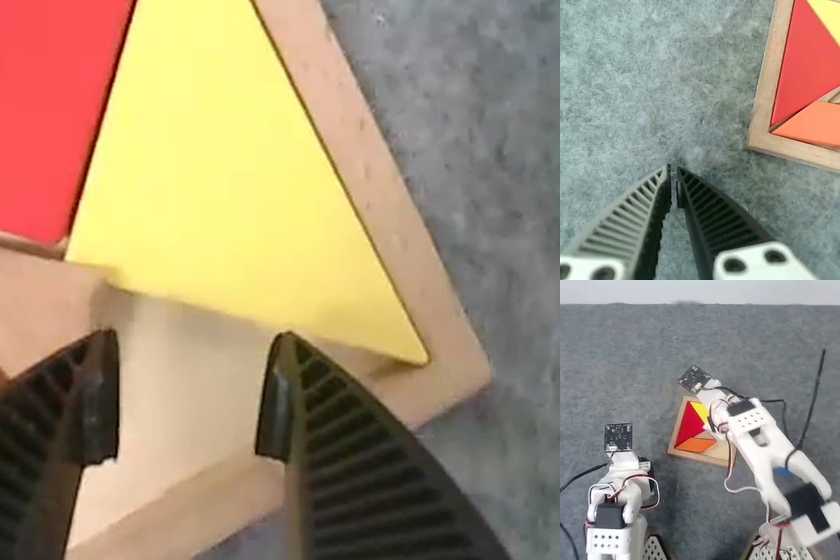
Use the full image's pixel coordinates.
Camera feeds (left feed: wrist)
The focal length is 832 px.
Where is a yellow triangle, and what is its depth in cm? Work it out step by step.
Location: (213, 156)
Edges: (72, 231), (306, 114)
Size in the image = √((306 − 72)² + (231 − 114)²) = 262 px
Actual size ≈ 4.5 cm
Depth = focal length × actual size / size in the image = 832 × 4.5 / 262 = 14.3 cm
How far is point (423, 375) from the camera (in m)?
0.154
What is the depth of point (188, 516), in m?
0.151
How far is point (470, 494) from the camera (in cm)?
16.8
